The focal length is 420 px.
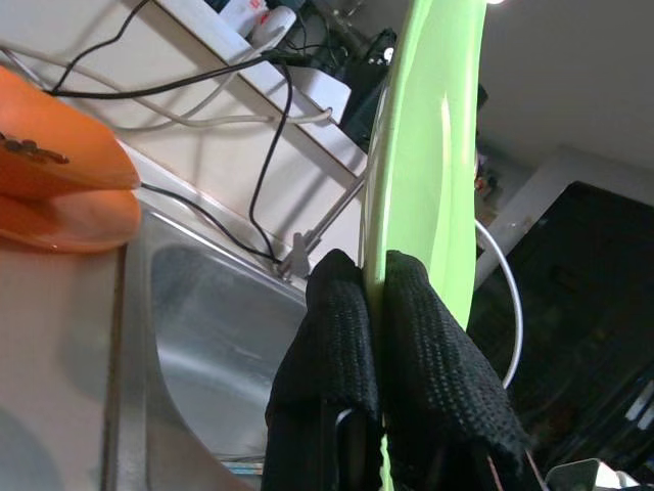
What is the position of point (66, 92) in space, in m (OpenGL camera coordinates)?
(-0.284, 0.171, -0.436)

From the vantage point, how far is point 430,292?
0.246ft

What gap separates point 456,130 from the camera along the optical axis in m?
0.186

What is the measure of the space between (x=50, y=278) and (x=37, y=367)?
89mm

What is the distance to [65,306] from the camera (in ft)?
0.887

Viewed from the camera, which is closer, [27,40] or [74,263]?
[74,263]

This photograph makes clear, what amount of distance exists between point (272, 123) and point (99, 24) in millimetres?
238

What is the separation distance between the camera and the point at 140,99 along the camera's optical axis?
0.481 metres

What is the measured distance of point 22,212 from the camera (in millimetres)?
309

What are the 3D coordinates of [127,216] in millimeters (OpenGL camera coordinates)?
(-209, 35, -418)

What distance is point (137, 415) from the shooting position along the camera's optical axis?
9.16 inches

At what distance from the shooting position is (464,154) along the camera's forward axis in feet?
0.648

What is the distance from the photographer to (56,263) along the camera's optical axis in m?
0.301

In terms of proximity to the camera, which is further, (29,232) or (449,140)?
(29,232)

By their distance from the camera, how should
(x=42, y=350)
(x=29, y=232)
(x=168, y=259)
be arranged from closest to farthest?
(x=42, y=350)
(x=29, y=232)
(x=168, y=259)

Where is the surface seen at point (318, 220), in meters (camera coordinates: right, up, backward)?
(-0.021, 0.052, -0.709)

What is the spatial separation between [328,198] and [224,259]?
0.224 m

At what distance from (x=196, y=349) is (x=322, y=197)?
12.23 inches

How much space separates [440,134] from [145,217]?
0.399 meters

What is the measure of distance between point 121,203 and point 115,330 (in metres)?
0.195

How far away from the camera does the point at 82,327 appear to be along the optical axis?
26.4 cm

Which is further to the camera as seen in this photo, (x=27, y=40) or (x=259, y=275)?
(x=259, y=275)

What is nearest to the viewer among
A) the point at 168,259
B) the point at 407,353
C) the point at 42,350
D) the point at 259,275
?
the point at 407,353
